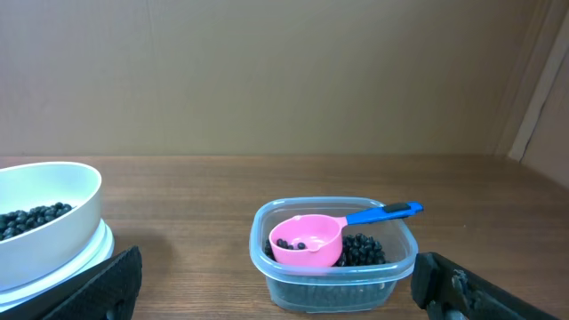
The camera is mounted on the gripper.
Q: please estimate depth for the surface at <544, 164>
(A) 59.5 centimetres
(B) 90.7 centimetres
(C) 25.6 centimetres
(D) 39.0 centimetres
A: A
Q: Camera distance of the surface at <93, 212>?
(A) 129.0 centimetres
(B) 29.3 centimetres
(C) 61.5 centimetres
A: B
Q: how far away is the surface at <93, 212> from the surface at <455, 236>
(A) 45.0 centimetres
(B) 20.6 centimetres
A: A
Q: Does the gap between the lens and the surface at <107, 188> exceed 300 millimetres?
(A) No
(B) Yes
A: B
